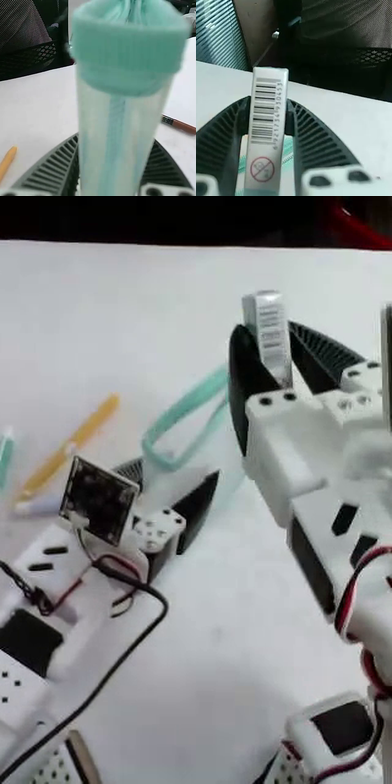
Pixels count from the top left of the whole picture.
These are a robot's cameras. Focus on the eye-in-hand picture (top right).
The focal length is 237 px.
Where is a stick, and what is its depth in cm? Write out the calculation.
Pixel: (265, 118)
Endpoints: (248, 130), (284, 134)
Apparent size = √((284 - 248)² + (134 - 130)²) = 36 px
Actual size ≈ 1.8 cm
Depth = focal length · actual size / apparent size = 237 · 1.8 / 36 = 11.9 cm
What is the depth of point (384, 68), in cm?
86.0
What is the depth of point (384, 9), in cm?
71.5
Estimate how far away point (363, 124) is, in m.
0.496
